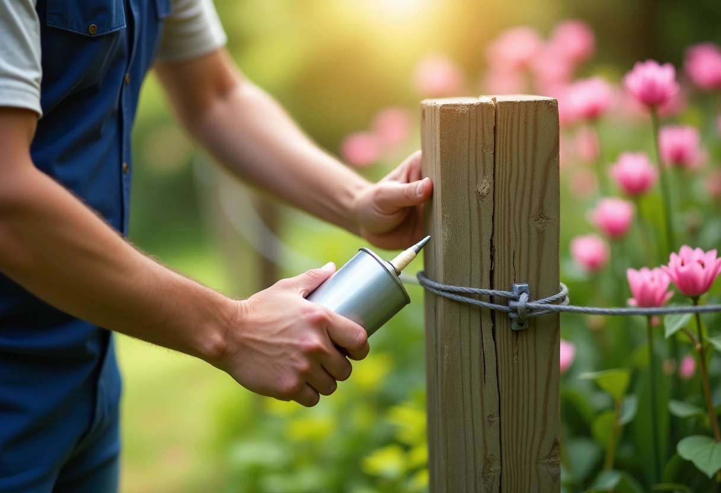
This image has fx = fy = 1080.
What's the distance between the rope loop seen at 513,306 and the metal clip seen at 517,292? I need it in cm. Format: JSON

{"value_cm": 1.1}

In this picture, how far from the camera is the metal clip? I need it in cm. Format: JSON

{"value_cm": 76.3}

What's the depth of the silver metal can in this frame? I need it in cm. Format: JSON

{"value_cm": 76.3}

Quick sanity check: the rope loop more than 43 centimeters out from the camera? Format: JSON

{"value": true}

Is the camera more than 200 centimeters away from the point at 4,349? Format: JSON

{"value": false}

